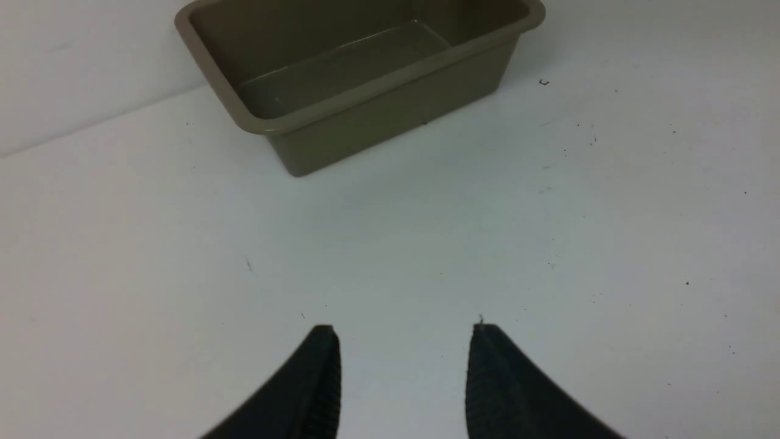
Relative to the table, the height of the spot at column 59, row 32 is 9.8 cm.
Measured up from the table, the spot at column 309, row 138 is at 5.5 cm.
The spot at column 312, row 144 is 4.6 cm above the table.
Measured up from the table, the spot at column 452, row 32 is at 2.1 cm.
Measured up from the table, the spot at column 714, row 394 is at 0.0 cm.
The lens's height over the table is 36.2 cm.
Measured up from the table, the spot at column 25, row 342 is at 0.0 cm.
